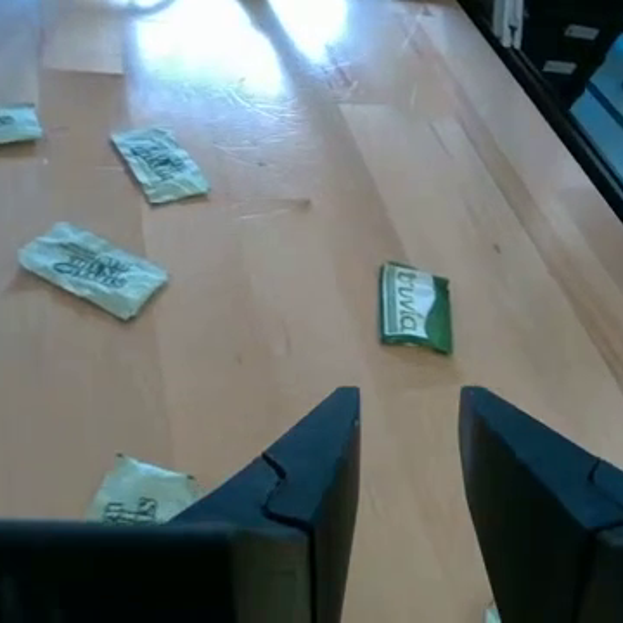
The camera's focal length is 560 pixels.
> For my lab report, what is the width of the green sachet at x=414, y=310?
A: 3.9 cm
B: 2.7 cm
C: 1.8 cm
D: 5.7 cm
A
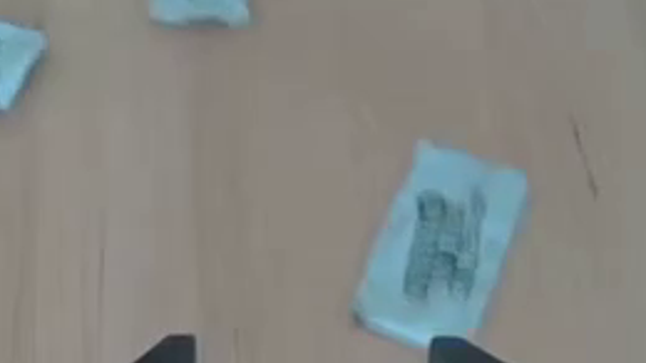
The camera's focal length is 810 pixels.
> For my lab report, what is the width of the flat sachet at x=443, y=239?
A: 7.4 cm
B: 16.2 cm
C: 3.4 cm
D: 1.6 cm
C
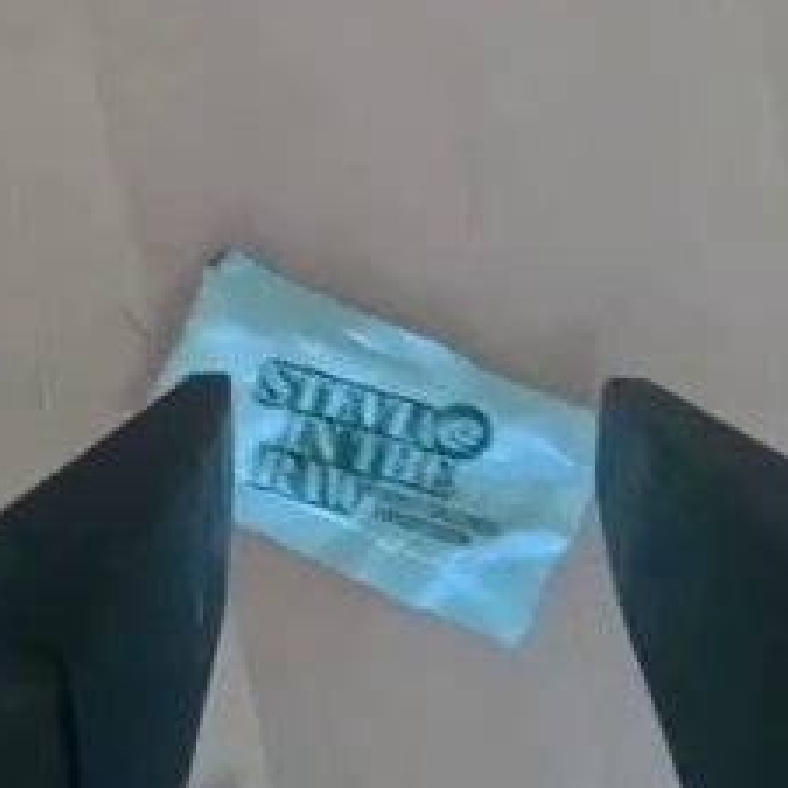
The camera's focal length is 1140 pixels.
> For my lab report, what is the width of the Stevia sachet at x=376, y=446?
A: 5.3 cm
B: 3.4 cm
B
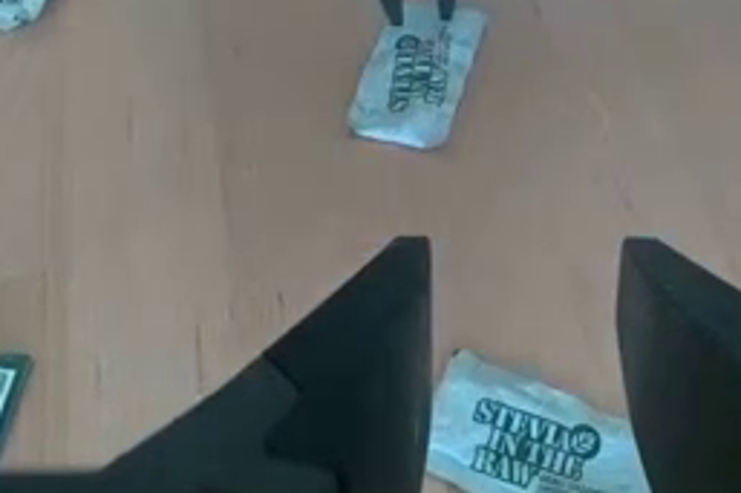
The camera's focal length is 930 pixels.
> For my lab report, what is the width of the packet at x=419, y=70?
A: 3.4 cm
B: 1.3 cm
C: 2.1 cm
A
